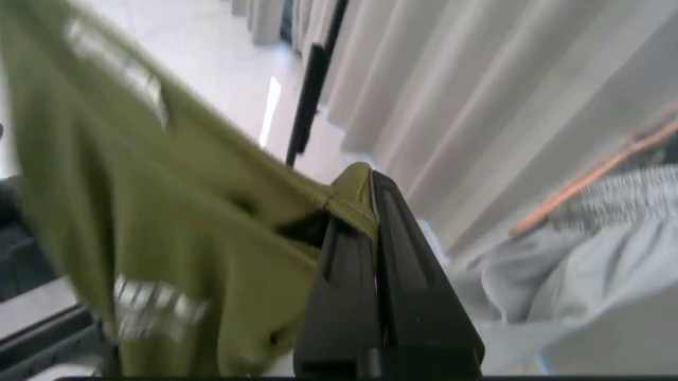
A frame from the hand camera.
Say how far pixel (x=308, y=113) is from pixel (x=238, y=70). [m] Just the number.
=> 1.176
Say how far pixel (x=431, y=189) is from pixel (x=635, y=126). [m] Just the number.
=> 0.645
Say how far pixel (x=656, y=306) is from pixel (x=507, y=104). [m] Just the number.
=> 0.666
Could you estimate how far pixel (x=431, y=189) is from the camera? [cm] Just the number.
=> 130.3
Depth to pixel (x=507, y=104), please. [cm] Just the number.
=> 99.0
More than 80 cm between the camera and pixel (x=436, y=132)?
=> yes
